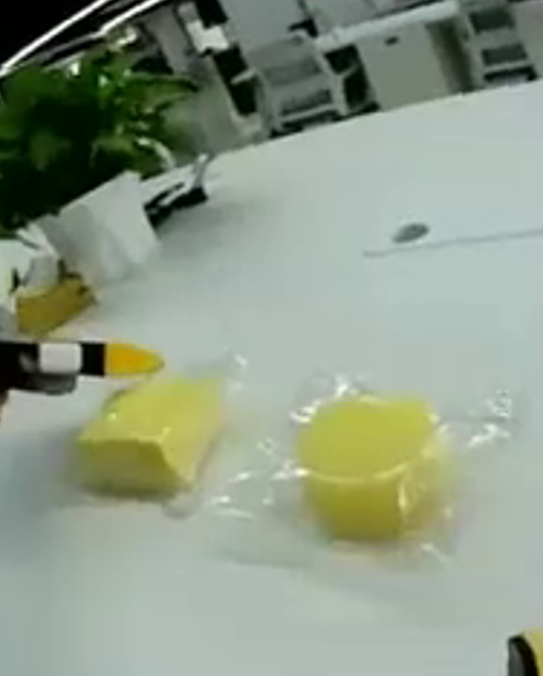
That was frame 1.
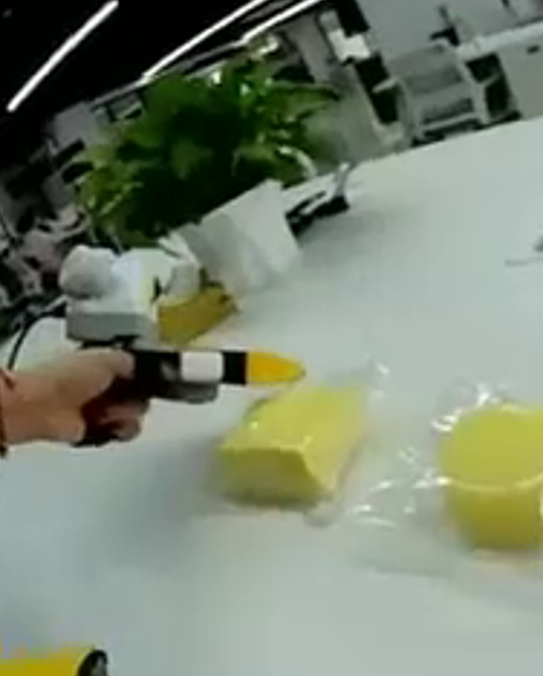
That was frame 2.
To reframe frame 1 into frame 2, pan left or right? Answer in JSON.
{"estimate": "left"}
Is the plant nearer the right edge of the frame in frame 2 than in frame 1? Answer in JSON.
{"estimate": "yes"}
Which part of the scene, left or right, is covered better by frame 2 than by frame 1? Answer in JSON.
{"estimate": "left"}
